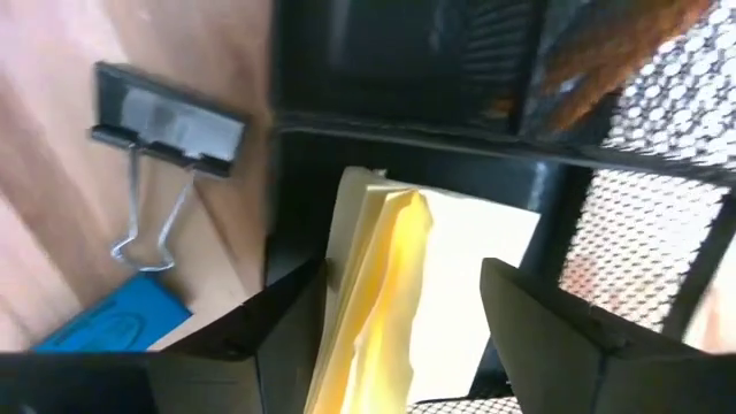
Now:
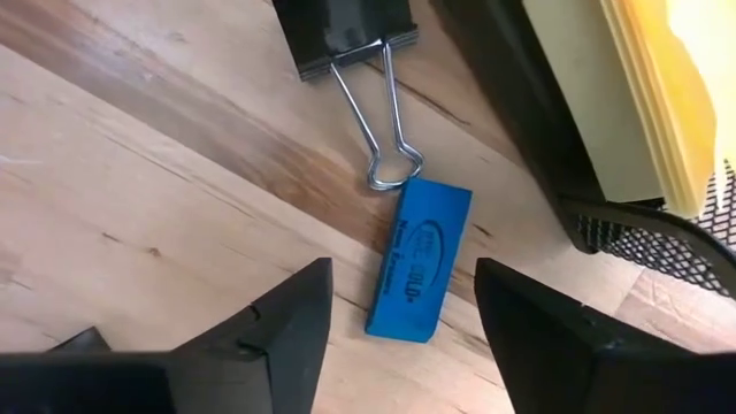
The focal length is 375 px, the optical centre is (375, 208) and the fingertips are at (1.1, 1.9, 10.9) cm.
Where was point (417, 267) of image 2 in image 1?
[101, 341]
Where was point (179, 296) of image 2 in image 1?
out of view
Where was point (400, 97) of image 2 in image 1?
[191, 205]
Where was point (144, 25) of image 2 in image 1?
out of view
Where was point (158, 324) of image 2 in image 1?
out of view
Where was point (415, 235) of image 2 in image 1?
[116, 318]
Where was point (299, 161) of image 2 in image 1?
[59, 190]
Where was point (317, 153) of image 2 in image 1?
[82, 196]
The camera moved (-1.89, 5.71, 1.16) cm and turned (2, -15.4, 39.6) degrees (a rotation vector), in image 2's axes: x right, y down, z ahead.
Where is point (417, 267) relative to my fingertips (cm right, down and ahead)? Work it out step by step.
In image 1: (101, 341)
Lens distortion: small
With the camera's turn undone = (101, 341) rotated by (-2, 15.4, -39.6) degrees = (354, 441)
Disparity in y = 441 - 267 = 174 px
Pixels from centre = 441 - 208 = 233 px
Depth = (focal length * move down - pixels from centre * move ahead) / disparity = (375 * 5.71 - 233 * 1.16) / 174 = (2141.25 - 270.28) / 174 = 1870.97 / 174 = 10.8 cm
Right of the camera = (x - centre x) * depth / focal length = (417 - 375) * 10.8 / 375 = 1.2 cm
Down from the camera = (y - centre y) * depth / focal length = (267 - 208) * 10.8 / 375 = 1.7 cm
From the fingertips = (right, down, depth) - fingertips = (1.2, 1.7, 10.8) - (1.1, 1.9, 10.9) = (0.1, -0.2, -0.1) cm
Is that point where the fingertips would close? yes
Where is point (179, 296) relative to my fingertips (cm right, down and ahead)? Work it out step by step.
In image 1: out of view, so can't triangulate
Depth: about 10.5 cm
Right of the camera = (x - centre x) * depth / focal length = (179 - 375) * 10.5 / 375 = -5.5 cm
Down from the camera = (y - centre y) * depth / focal length = (296 - 208) * 10.5 / 375 = 2.5 cm
From the fingertips = (right, down, depth) - fingertips = (-5.5, 2.5, 10.5) - (1.1, 1.9, 10.9) = (-6.6, 0.6, -0.4) cm
Is that point where the fingertips would close? no
